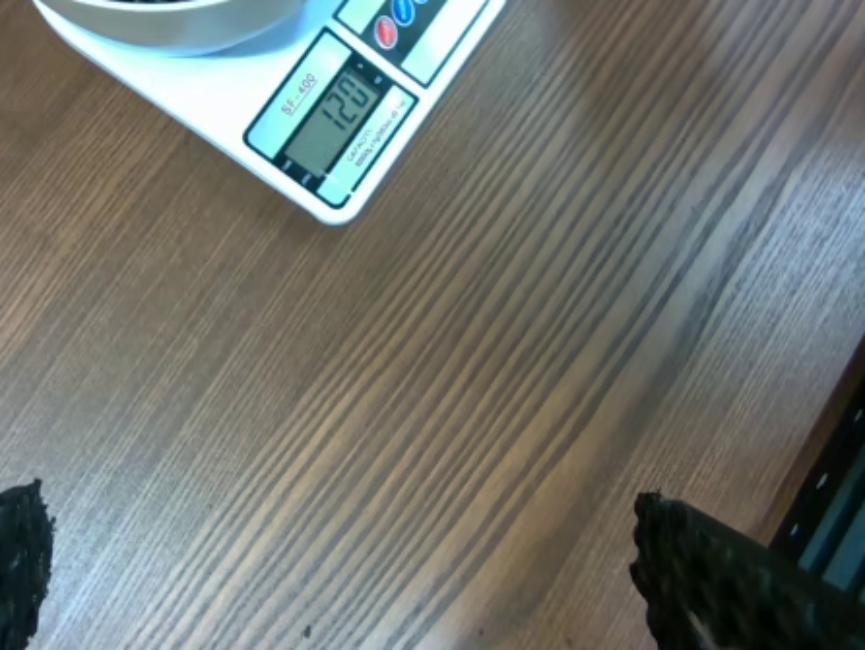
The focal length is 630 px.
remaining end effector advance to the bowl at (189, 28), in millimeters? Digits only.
166
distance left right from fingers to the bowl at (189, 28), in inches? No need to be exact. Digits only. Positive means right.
-2
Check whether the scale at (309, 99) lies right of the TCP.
no
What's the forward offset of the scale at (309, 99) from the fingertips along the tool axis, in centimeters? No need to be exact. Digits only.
23
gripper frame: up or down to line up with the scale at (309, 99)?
up
